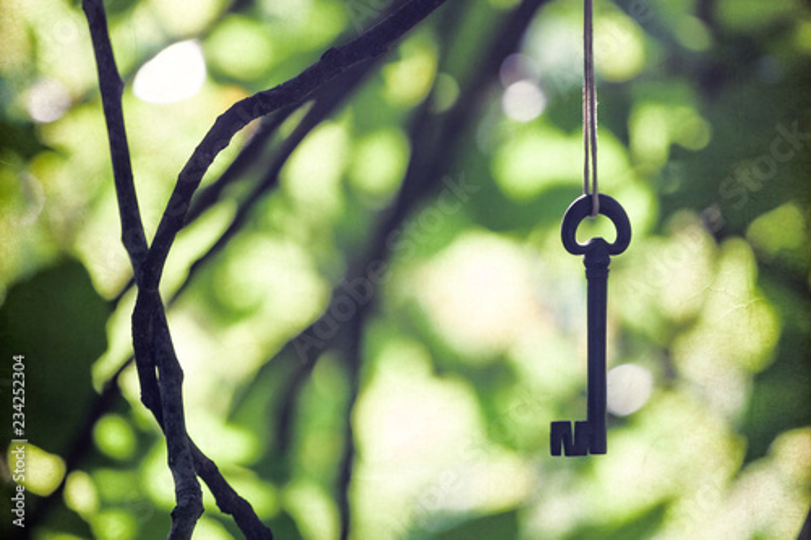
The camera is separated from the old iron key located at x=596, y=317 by 369 mm.
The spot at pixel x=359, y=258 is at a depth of 426 mm.
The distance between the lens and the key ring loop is 371 mm.
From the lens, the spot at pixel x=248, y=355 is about 428 mm away.
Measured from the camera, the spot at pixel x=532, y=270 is 426 mm away.
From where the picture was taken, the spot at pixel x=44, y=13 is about 426 mm away.
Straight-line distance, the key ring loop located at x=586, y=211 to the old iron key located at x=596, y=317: 35 mm.
